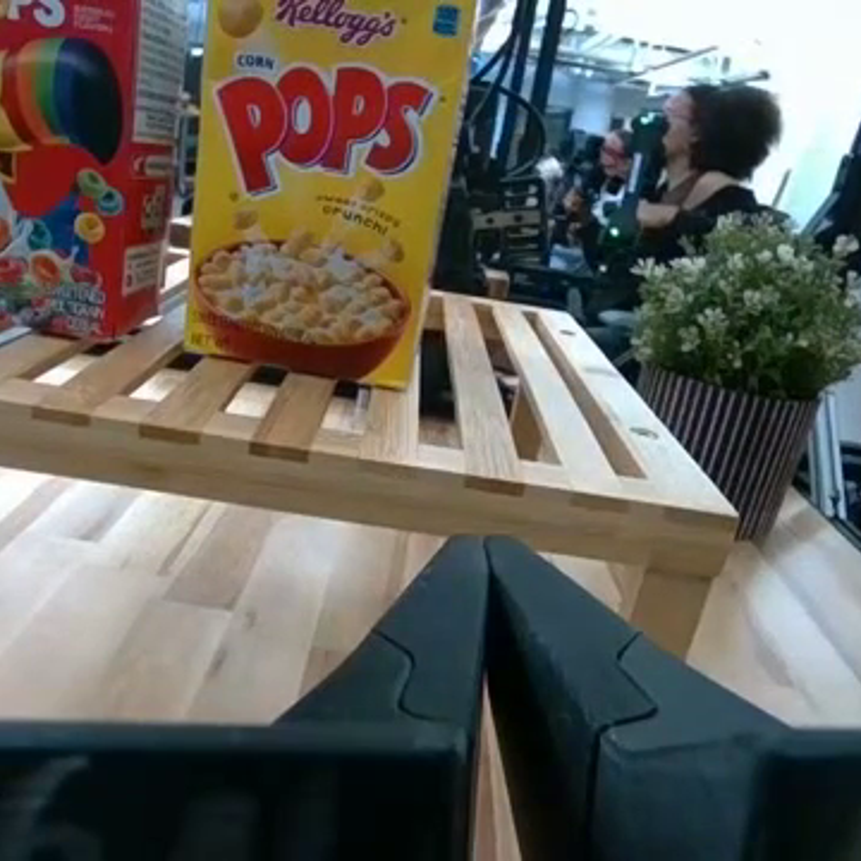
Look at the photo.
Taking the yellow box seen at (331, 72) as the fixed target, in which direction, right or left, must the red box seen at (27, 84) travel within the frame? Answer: Right
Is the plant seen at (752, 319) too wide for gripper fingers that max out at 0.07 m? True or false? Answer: True
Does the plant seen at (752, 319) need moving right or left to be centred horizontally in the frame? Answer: Left
